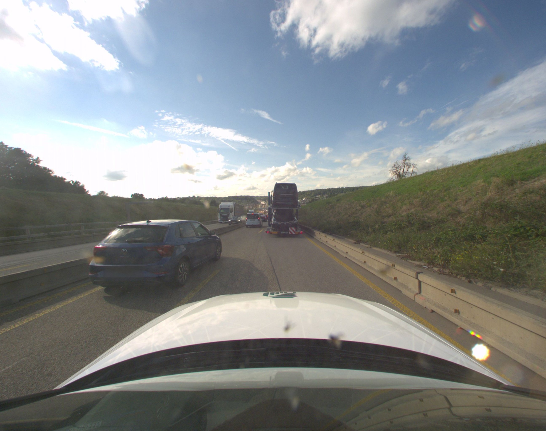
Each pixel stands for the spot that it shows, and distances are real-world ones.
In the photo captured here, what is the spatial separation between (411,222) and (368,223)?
352cm

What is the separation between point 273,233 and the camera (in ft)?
45.3

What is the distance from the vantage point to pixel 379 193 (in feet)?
91.0

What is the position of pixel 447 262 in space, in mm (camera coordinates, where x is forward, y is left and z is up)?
(4867, -4069, -1144)

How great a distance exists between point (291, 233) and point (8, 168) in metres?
94.2

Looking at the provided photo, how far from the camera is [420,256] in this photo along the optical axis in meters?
6.33

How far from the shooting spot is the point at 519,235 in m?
5.78

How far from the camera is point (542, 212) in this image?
8046 mm

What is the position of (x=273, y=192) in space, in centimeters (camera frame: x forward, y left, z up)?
(1436, 26, 149)

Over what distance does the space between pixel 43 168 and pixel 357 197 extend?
9706cm

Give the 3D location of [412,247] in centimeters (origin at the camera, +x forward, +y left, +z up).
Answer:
(677, -450, -108)

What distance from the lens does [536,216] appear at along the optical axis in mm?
7914

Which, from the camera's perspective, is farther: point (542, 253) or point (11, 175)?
point (11, 175)

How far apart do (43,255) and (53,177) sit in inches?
3387

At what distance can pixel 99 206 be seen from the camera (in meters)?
59.9

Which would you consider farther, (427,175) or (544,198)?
(427,175)

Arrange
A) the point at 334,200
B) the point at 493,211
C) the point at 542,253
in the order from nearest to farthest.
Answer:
the point at 542,253, the point at 493,211, the point at 334,200

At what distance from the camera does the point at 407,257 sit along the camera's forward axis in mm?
7266

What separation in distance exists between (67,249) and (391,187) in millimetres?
30647

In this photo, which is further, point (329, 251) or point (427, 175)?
point (427, 175)

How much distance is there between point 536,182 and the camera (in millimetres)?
9771

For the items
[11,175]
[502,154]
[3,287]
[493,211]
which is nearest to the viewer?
[3,287]

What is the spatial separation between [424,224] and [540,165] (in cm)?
684
